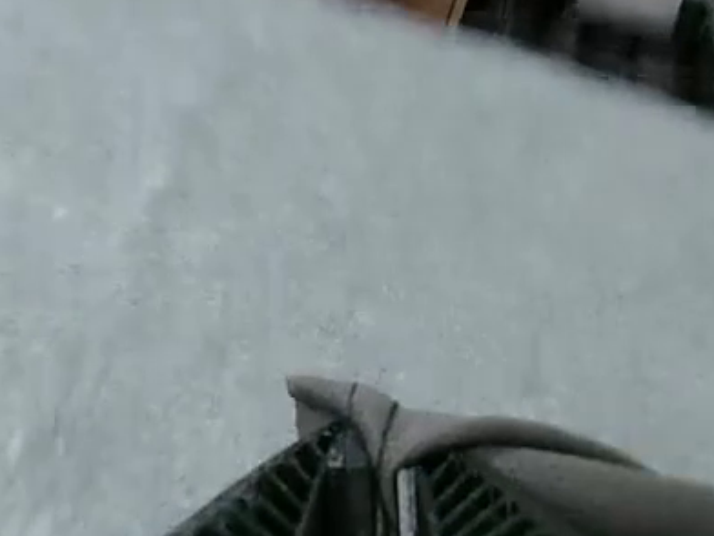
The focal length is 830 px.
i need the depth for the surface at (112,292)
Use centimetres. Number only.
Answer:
40.4
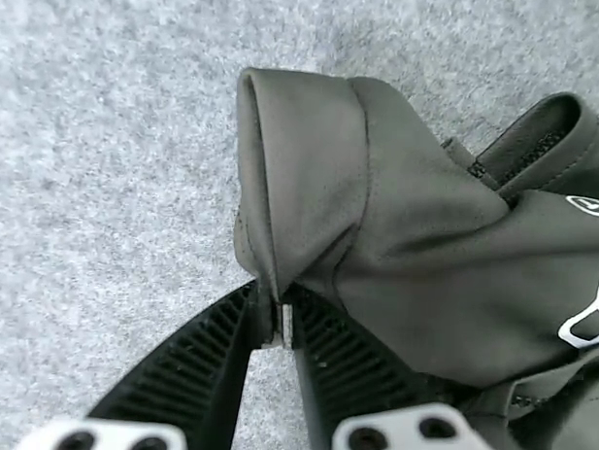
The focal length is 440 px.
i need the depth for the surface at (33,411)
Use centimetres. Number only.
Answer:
19.4
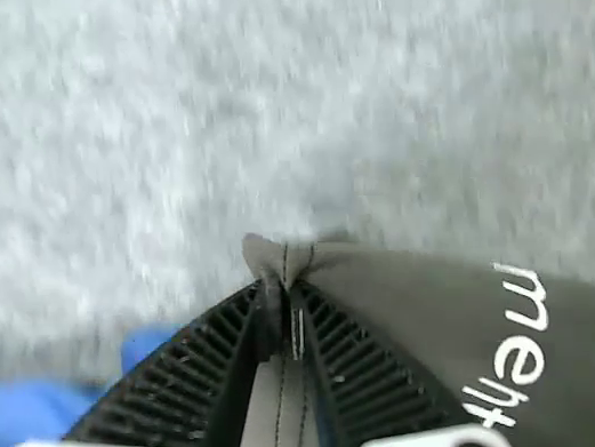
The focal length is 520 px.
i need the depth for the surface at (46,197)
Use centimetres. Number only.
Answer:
17.6
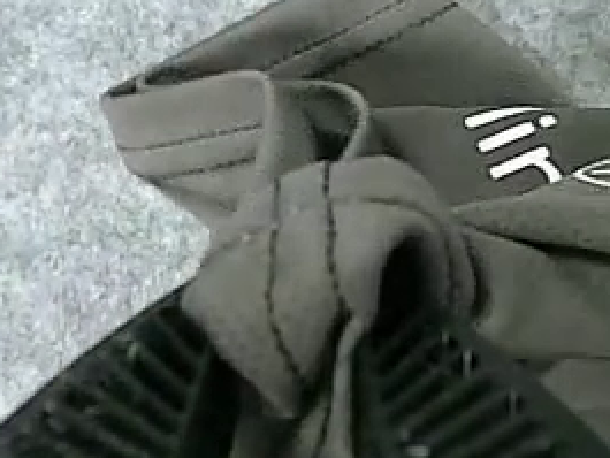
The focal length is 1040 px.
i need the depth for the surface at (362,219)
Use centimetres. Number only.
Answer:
11.6
